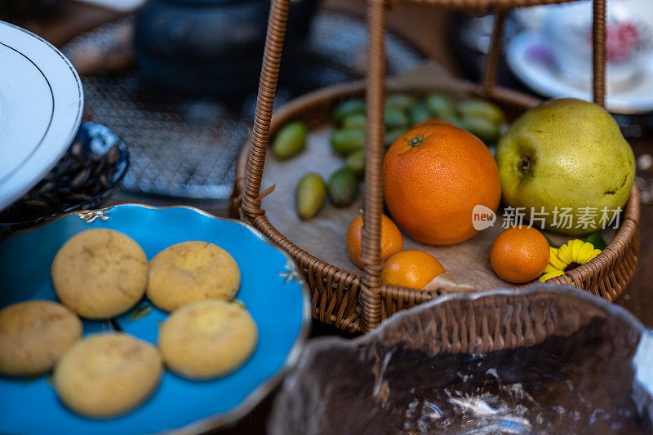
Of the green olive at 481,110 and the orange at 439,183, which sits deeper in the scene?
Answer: the green olive
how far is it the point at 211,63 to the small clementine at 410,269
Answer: 31.3 cm
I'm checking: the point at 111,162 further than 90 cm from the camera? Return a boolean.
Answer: false
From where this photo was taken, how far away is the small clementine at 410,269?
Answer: 46.4 cm
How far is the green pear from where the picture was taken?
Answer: 50.4 cm
